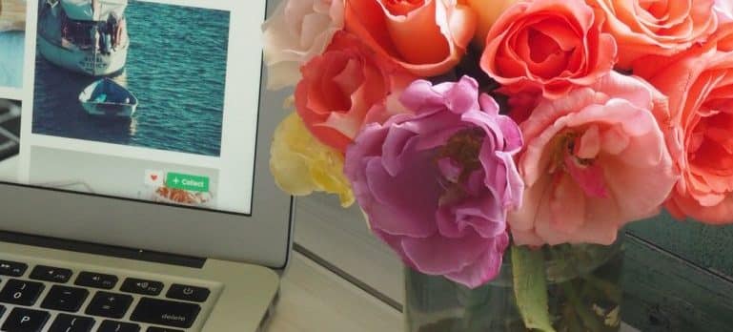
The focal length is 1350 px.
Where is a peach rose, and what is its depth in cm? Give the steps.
Location: (593, 163)
Opposite edges: (530, 243), (652, 87)
Size in pixels = sqrt((652 - 530)^2 + (243 - 87)^2) = 198 px
Real size: about 6.6 cm
Depth = focal length * real size / size in pixels = 1350 * 6.6 / 198 = 45.0 cm
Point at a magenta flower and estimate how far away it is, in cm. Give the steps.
Location: (441, 179)
Opposite edges: (426, 82), (457, 280)
Size in pixels = sqrt((457 - 426)^2 + (280 - 82)^2) = 200 px
Real size: about 6.6 cm
Depth = focal length * real size / size in pixels = 1350 * 6.6 / 200 = 44.5 cm
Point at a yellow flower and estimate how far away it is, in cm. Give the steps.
Location: (306, 162)
Opposite edges: (274, 133), (352, 203)
Size in pixels = sqrt((352 - 274)^2 + (203 - 133)^2) = 105 px
Real size: about 3.9 cm
Depth = focal length * real size / size in pixels = 1350 * 3.9 / 105 = 50.1 cm
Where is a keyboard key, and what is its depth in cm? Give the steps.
Location: (166, 313)
Opposite edges: (132, 311), (197, 315)
Size in pixels = sqrt((197 - 132)^2 + (315 - 311)^2) = 65 px
Real size: about 2.8 cm
Depth = focal length * real size / size in pixels = 1350 * 2.8 / 65 = 58.2 cm
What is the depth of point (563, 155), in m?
0.45
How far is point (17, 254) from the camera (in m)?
0.64
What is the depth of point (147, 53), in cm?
63.1
